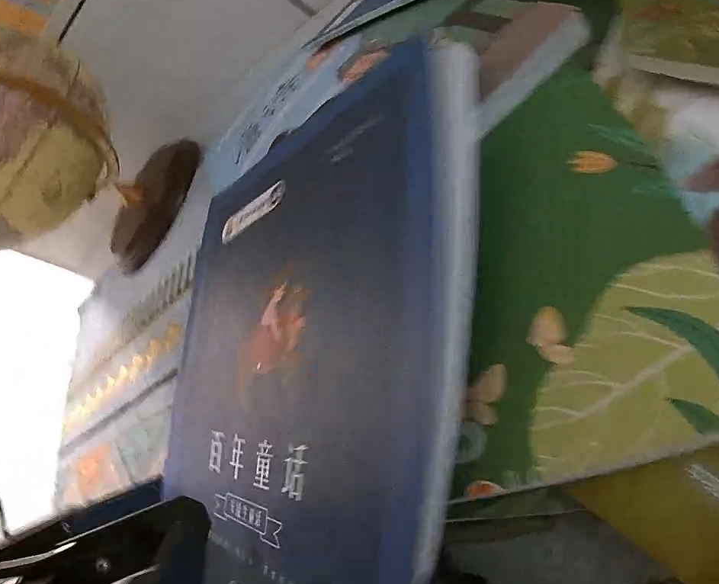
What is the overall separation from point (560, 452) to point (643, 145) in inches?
3.14

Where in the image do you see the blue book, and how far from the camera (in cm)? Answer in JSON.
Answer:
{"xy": [317, 370], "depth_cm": 13.2}

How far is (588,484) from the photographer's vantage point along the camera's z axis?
0.287ft

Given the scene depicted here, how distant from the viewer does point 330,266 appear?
0.460 ft

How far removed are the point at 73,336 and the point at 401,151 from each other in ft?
1.497

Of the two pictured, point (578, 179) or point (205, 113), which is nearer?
point (578, 179)

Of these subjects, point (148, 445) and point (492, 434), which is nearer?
point (492, 434)

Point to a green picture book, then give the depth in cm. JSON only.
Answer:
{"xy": [599, 332], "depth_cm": 9.2}

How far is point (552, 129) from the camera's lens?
120 millimetres

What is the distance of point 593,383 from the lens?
0.089 metres

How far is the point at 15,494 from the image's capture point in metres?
1.153

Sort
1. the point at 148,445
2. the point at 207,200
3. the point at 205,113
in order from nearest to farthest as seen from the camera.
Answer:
1. the point at 148,445
2. the point at 207,200
3. the point at 205,113

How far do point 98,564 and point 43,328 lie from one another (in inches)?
69.29

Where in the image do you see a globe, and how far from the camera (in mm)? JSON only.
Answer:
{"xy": [4, 149], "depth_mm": 232}

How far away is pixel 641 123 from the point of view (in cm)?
10.4

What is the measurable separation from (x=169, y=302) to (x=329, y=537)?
22.5 centimetres

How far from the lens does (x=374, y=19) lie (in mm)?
215

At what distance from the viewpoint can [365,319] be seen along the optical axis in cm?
12.2

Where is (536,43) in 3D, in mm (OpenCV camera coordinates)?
(59, -85, 133)

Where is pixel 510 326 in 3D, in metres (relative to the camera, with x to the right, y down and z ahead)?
(0.036, 0.007, 0.107)
